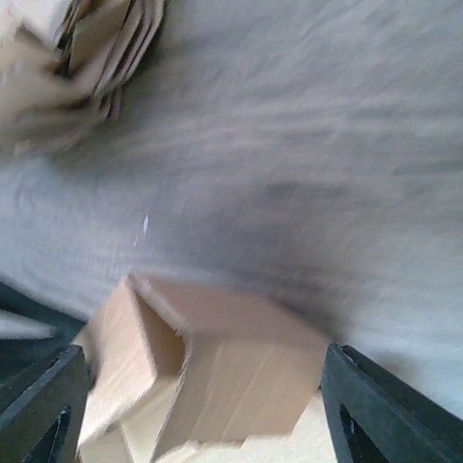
the cardboard at (x=199, y=366) depth along approach from the jaw tips: 1.2 inches.
